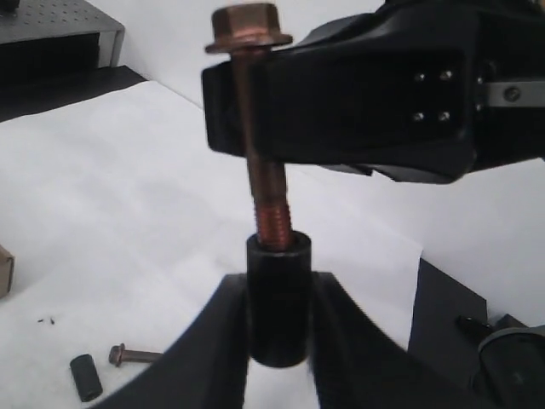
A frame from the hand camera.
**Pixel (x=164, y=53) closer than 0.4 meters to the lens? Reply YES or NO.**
NO.

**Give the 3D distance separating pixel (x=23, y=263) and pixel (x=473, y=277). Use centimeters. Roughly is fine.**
About 62 centimeters, straight-line.

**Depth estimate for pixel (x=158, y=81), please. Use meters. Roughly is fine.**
It's about 0.76 meters away.

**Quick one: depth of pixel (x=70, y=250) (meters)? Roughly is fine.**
Estimated at 0.43 meters.

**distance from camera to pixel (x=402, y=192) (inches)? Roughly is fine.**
That's 26 inches.

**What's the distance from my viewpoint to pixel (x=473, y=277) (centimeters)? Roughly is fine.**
About 67 centimeters.

